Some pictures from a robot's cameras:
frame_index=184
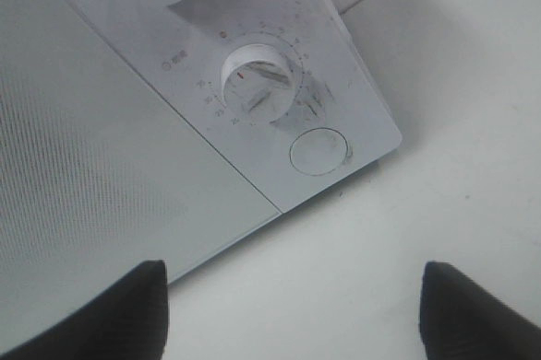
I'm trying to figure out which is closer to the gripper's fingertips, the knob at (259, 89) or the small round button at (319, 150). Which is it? The knob
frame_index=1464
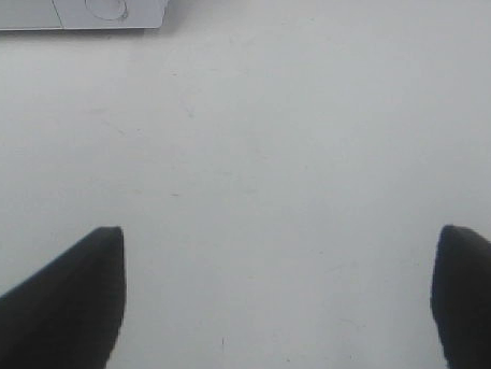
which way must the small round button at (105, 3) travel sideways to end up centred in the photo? Right
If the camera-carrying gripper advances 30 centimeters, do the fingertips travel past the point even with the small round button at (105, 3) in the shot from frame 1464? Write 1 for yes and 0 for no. 0
